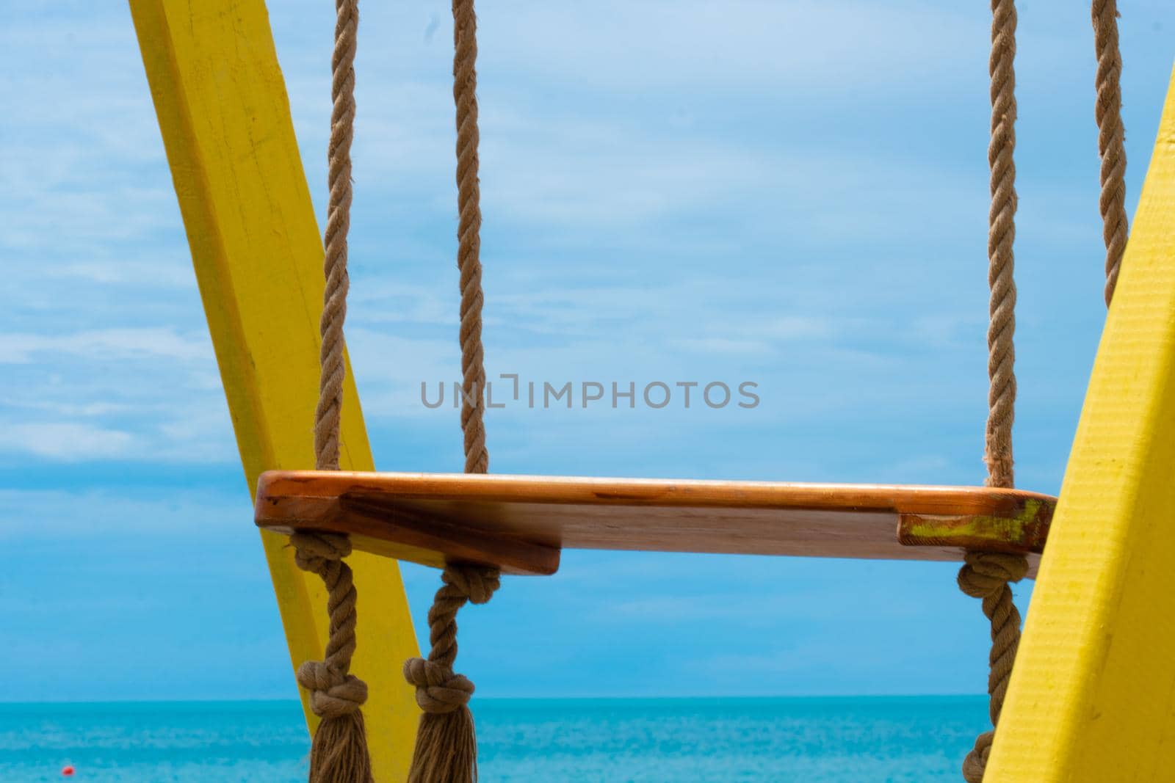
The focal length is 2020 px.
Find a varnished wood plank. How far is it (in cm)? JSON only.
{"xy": [650, 518], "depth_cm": 152.1}
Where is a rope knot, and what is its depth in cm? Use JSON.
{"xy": [991, 573], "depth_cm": 145.3}
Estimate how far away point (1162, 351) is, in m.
1.15
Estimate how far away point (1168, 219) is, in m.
1.17
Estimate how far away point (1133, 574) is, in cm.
113.3
